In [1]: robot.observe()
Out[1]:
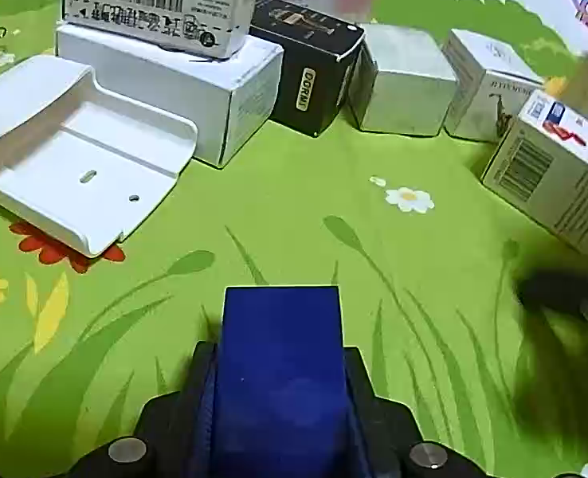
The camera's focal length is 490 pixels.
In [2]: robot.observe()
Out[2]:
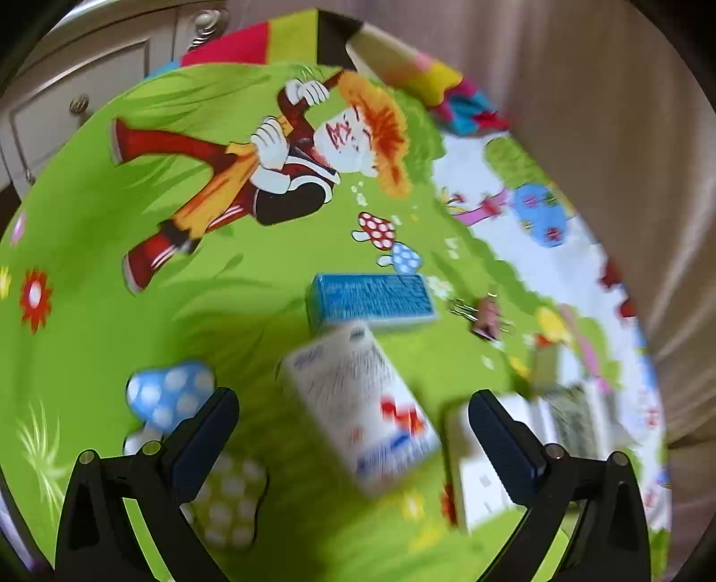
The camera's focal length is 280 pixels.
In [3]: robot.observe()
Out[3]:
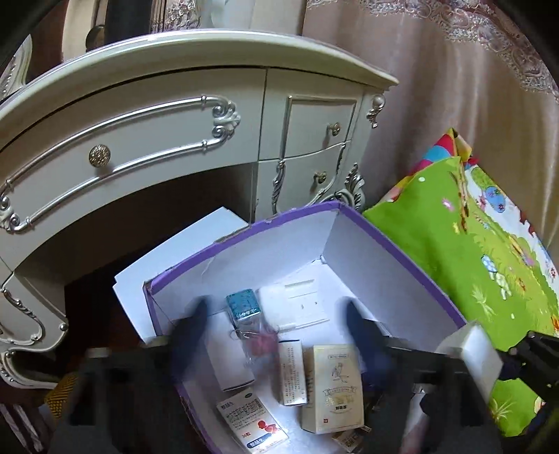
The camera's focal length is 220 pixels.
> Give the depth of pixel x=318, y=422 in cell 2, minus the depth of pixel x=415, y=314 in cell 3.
-116 mm
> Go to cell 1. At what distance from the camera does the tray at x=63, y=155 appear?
163 mm
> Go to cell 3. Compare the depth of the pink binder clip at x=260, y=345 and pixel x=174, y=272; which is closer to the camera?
pixel x=174, y=272
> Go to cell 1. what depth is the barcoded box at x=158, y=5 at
155 mm
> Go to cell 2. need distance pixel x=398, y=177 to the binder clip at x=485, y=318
153 mm
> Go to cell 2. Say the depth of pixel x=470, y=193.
293 mm
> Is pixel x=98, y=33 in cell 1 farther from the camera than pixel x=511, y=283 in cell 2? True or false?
false
